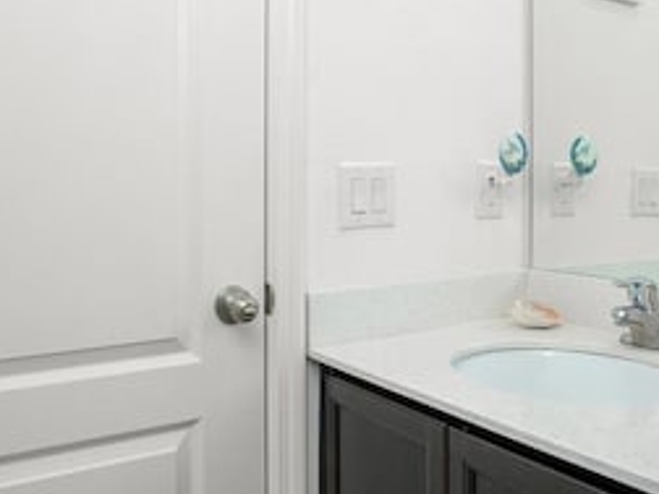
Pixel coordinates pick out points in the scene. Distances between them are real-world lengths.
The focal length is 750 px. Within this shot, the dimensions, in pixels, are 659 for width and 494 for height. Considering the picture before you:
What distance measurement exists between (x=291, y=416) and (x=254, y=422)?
73mm

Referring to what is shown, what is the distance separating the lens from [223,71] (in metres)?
1.37

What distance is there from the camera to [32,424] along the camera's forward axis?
1.28 meters

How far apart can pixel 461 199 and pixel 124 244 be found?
29.4 inches

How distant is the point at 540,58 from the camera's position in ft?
5.71

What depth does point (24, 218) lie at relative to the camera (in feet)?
4.07

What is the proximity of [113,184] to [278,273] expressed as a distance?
13.5 inches

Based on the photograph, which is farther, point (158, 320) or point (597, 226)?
point (597, 226)

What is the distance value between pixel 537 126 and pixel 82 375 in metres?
1.12

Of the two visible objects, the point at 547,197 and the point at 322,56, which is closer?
the point at 322,56

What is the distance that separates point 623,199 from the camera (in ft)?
5.38

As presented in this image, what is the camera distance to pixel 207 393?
142 centimetres

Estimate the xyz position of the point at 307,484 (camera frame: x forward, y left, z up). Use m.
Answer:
(1.54, 0.03, -0.46)

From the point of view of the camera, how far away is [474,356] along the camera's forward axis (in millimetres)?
1486

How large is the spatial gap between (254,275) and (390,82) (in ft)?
1.61

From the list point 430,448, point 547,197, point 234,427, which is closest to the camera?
point 430,448

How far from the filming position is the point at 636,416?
1078 mm

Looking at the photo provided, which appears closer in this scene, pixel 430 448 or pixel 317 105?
pixel 430 448

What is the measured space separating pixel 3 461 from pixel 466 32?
1213mm

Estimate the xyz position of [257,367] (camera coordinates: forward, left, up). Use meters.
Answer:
(1.47, 0.13, -0.22)

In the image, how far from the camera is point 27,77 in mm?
1217

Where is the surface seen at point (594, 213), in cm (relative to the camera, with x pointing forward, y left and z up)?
(169, -62, 8)

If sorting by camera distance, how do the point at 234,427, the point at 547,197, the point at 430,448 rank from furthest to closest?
the point at 547,197 → the point at 234,427 → the point at 430,448
